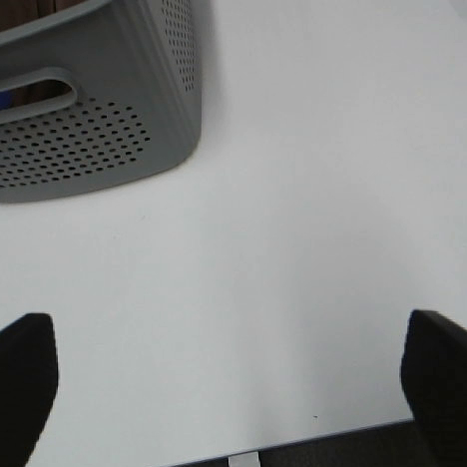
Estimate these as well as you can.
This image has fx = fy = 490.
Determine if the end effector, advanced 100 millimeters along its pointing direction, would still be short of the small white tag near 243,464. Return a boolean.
true
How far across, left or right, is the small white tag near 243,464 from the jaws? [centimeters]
right by 1.2
